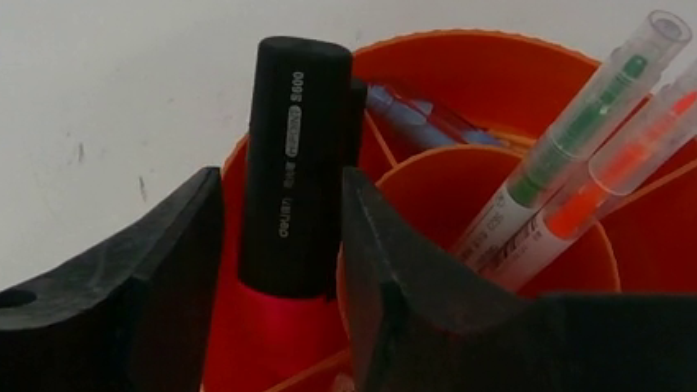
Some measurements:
Q1. How far are the tips of the gripper jaws from the green pen seen at <630, 71>? Use inches.
A1. 3.0

